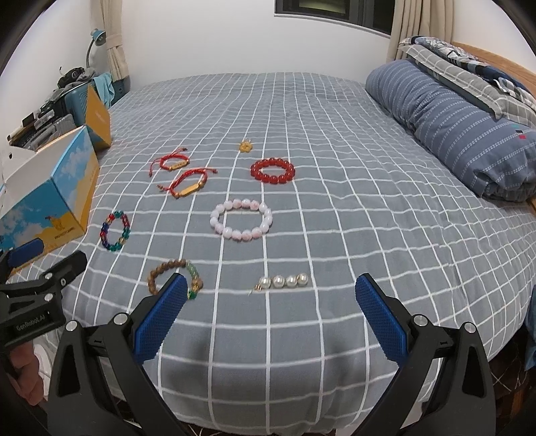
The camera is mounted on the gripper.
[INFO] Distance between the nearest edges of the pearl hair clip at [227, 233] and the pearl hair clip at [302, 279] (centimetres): 5.4
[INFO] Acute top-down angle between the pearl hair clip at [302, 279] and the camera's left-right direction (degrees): 7
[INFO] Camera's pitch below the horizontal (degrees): 45
